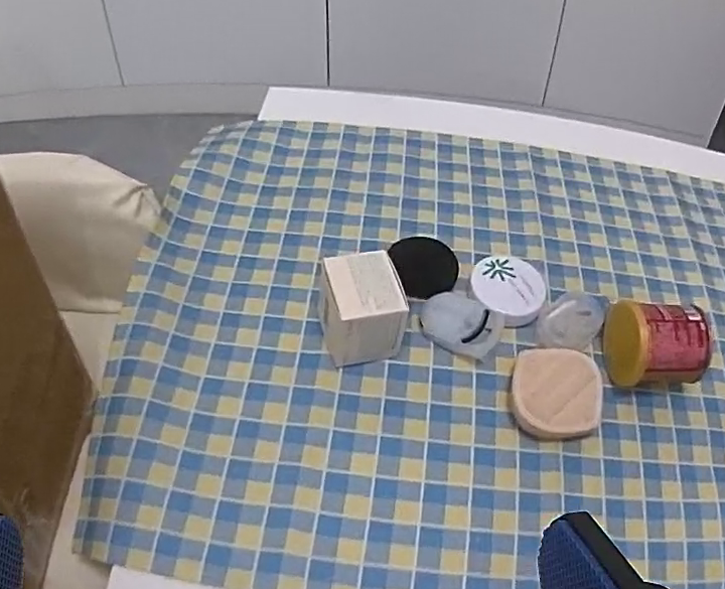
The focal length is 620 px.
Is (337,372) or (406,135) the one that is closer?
(337,372)

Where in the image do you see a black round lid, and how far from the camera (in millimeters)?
(425, 265), 456 millimeters

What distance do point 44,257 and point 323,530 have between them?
309mm

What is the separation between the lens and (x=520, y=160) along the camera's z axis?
561 millimetres

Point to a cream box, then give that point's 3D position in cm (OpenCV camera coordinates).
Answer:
(365,307), at (0.2, 0.8, 37.5)

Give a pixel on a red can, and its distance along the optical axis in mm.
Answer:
[659, 342], 373 mm

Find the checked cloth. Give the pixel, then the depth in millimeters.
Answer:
[385,466], 365 millimeters

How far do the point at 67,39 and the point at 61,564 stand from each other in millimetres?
1231

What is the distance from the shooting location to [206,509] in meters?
0.34

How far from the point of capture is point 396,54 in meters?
1.23

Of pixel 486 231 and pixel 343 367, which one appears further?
pixel 486 231

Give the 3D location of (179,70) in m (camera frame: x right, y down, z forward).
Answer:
(-0.393, -0.505, 1.280)

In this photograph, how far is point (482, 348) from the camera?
1.335 ft

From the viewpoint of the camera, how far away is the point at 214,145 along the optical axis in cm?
54.0

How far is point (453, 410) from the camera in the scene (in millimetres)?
393

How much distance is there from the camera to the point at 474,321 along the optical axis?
418 millimetres

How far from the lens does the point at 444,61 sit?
1240 mm

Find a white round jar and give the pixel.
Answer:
[508,287]

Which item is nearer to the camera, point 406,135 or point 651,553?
point 651,553

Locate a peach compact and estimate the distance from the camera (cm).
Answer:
(556, 393), 38.4 cm

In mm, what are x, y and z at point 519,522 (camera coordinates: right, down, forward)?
(97, 133, 346)

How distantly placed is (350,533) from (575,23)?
45.22 inches

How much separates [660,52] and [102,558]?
4.411ft
